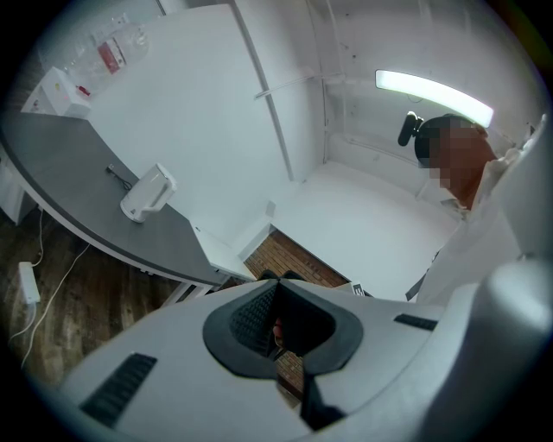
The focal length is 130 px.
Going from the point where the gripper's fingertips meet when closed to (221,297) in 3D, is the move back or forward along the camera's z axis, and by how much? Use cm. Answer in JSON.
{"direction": "back", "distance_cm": 3.4}

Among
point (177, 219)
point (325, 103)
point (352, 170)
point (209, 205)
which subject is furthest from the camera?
point (352, 170)

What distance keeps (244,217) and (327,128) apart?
1891 millimetres

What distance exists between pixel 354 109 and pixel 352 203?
1429mm

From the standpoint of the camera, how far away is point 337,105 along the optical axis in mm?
1564

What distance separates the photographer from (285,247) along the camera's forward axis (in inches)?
69.15

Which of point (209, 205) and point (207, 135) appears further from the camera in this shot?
point (209, 205)

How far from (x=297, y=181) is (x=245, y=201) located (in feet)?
2.997

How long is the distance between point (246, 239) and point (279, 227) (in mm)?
480

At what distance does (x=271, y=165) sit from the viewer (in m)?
1.554

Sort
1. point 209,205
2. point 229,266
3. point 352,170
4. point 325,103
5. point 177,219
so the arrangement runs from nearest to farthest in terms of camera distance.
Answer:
point 177,219
point 229,266
point 209,205
point 325,103
point 352,170

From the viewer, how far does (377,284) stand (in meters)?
1.106

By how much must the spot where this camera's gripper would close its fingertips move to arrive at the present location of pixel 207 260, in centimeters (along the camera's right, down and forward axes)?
(-48.2, 24.6, 72.0)

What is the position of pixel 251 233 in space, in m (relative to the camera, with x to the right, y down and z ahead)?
(-0.342, 0.221, 1.776)

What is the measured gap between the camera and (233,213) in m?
1.516

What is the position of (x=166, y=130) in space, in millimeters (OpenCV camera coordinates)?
(-799, -636, 680)

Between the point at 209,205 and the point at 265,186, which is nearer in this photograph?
the point at 209,205

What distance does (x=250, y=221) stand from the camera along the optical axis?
1.775 metres

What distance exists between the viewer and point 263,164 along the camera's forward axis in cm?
146.6

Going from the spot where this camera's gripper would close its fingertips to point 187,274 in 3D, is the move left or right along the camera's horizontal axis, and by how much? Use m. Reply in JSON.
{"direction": "left", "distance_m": 0.416}

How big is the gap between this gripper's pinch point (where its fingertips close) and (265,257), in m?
1.725

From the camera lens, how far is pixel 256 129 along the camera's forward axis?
1173mm

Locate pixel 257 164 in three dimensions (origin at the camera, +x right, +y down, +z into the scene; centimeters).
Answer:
(-21.1, -60.0, 140.4)

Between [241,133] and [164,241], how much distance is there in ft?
3.638

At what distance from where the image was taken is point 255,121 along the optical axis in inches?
44.04

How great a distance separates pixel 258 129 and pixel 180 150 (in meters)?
0.781

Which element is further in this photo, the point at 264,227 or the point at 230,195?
the point at 264,227
